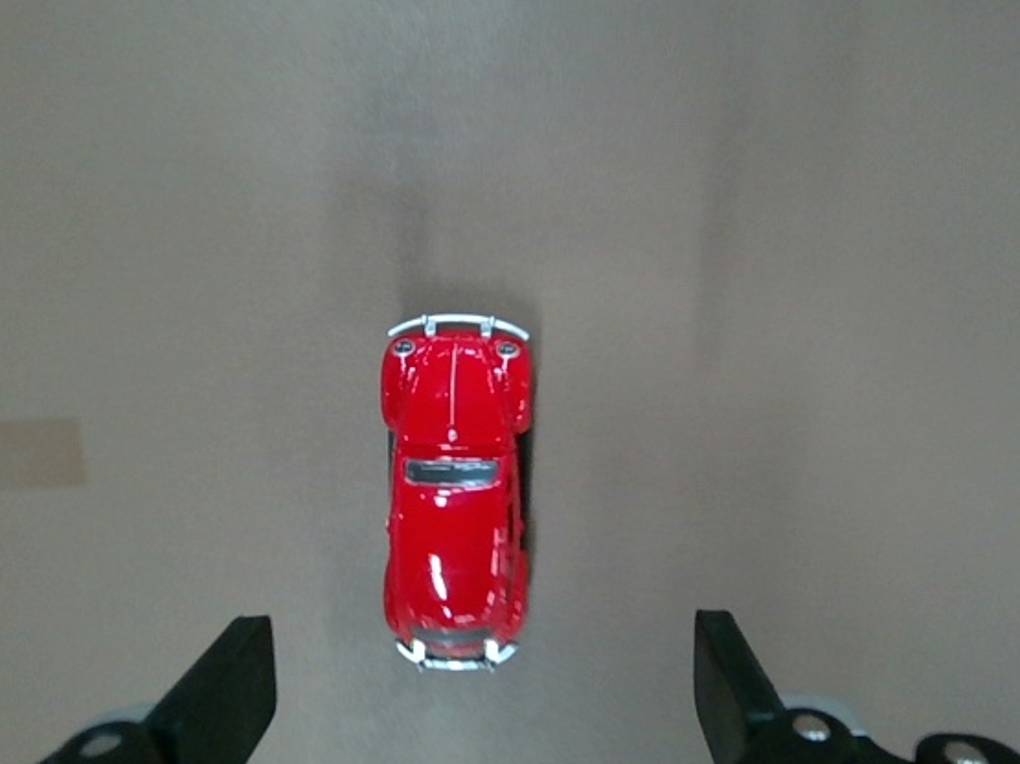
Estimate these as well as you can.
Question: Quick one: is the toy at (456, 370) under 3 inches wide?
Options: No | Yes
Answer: Yes

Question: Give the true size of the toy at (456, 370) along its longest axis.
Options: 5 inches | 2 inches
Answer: 5 inches

